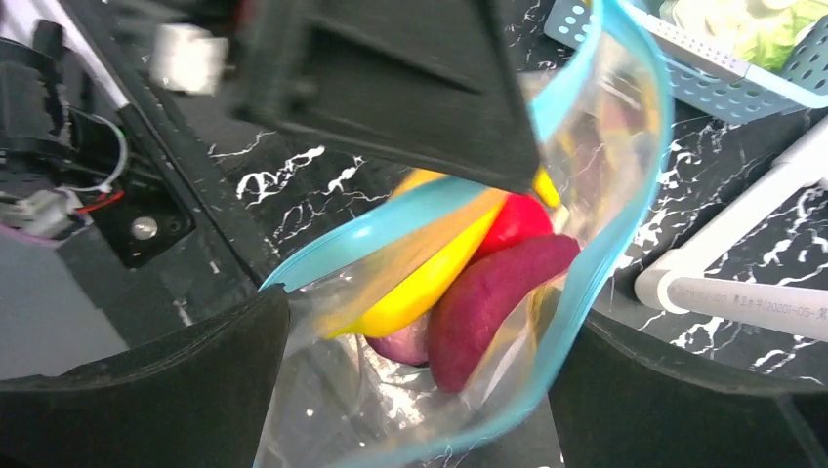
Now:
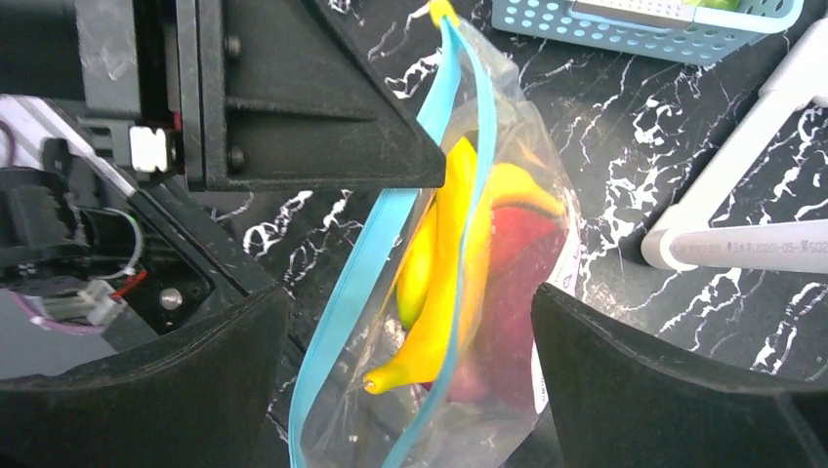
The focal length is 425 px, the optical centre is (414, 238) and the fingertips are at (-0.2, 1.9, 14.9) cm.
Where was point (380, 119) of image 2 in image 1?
[487, 95]
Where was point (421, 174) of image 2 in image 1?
[509, 174]
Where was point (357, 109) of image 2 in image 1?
[466, 74]
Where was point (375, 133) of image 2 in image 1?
[474, 109]
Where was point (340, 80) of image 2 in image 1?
[459, 30]
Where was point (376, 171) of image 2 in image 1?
[459, 155]
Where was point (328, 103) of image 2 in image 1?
[433, 55]
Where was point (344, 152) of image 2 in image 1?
[429, 121]
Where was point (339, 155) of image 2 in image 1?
[422, 123]
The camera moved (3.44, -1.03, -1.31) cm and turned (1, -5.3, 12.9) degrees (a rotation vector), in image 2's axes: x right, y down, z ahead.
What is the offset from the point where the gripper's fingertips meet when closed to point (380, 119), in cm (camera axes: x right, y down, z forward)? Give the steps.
In image 1: (487, 95)
Lens distortion: small
Without the rotation = (487, 95) rotated by (-1, 5.3, -12.9) degrees = (494, 84)
Parallax in x = 494 - 380 = 114 px
Pixels from centre = 494 - 414 = 80 px
Depth = (focal length * move right - pixels from centre * move ahead) / parallax = (425 * 3.44 - 80 * (-1.31)) / 114 = (1462 - (-104.8)) / 114 = 1566.8 / 114 = 13.7 cm
Right of the camera = (x - centre x) * depth / focal length = (380 - 414) * 13.7 / 425 = -1.1 cm
Down from the camera = (y - centre y) * depth / focal length = (119 - 238) * 13.7 / 425 = -3.8 cm
From the fingertips = (right, down, depth) - fingertips = (-1.1, -3.8, 13.7) - (-0.2, 1.9, 14.9) = (-0.9, -5.7, -1.2) cm
Would closing now pinch that exact spot? no
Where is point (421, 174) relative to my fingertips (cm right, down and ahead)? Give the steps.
In image 1: (509, 174)
Lens distortion: small
Without the rotation = (509, 174) rotated by (-1, 5.3, -12.9) degrees = (534, 156)
Parallax in x = 534 - 421 = 113 px
Pixels from centre = 534 - 414 = 120 px
Depth = (focal length * move right - pixels from centre * move ahead) / parallax = (425 * 3.44 - 120 * (-1.31)) / 113 = (1462 - (-157.2)) / 113 = 1619.2 / 113 = 14.3 cm
Right of the camera = (x - centre x) * depth / focal length = (421 - 414) * 14.3 / 425 = 0.2 cm
Down from the camera = (y - centre y) * depth / focal length = (174 - 238) * 14.3 / 425 = -2.2 cm
From the fingertips = (right, down, depth) - fingertips = (0.2, -2.2, 14.3) - (-0.2, 1.9, 14.9) = (0.4, -4.1, -0.6) cm
Would closing now pinch that exact spot? no
